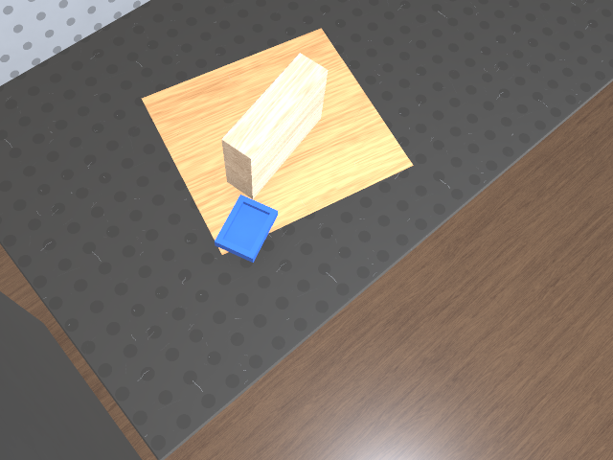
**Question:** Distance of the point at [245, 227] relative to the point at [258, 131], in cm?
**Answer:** 14.4

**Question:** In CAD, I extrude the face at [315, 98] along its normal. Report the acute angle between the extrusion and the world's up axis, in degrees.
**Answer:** 90

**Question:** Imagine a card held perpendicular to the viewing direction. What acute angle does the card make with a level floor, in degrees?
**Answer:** 23

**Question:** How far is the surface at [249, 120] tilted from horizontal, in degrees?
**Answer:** 0

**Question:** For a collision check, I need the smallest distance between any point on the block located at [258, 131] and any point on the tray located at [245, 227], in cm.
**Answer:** 0.7

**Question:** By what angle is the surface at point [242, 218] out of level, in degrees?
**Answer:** 1

